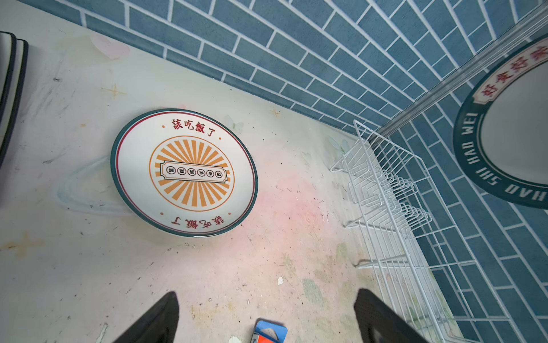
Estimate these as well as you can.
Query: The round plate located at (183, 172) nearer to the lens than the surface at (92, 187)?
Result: No
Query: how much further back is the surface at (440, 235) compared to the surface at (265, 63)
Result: 14.5 centimeters farther.
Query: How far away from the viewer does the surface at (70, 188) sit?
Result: It's 21.4 centimeters away.
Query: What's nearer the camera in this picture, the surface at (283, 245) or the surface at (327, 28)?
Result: The surface at (283, 245) is closest.
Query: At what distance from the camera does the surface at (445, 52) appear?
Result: Roughly 52.2 centimeters.
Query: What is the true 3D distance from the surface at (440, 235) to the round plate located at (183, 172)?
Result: roughly 75.0 centimeters
